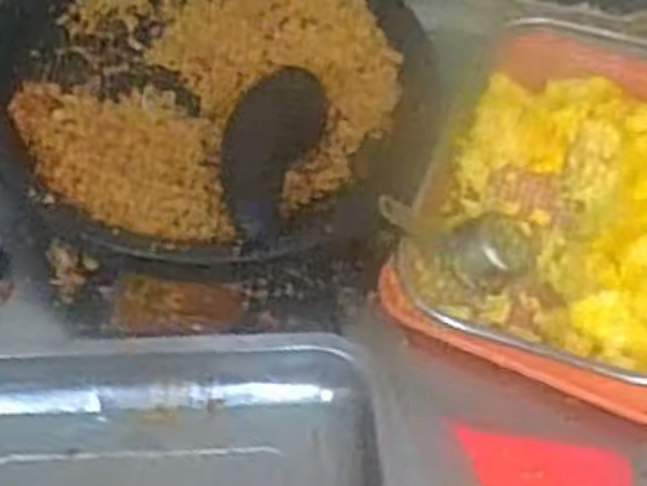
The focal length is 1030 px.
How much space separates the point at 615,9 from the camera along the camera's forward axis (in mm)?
821

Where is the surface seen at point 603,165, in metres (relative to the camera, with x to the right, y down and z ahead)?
(0.202, -0.055, 0.767)

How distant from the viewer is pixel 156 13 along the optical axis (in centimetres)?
81.1

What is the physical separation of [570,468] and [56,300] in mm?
361

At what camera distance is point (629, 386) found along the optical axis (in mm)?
667

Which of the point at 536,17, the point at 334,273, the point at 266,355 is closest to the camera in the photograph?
the point at 266,355

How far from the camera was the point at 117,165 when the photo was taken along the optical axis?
2.334 feet

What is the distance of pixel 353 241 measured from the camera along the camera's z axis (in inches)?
28.50

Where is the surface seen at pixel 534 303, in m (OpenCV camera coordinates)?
(0.146, 0.043, 0.725)

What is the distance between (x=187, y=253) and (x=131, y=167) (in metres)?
0.089

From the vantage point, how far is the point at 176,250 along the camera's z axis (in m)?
0.662

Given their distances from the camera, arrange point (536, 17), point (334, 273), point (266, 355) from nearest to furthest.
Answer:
point (266, 355) → point (334, 273) → point (536, 17)

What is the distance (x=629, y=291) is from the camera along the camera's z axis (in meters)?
0.680

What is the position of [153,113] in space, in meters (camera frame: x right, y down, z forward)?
(-0.126, -0.095, 0.753)

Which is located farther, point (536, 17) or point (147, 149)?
point (536, 17)

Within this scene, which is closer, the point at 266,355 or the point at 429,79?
the point at 266,355

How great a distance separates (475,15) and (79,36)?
1.013 feet

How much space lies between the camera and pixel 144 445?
626mm

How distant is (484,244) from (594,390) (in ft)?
0.385

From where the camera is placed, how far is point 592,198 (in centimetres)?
77.3

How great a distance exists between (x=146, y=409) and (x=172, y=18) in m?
0.329

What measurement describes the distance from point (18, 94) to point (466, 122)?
0.329 metres

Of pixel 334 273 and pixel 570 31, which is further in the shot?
pixel 570 31
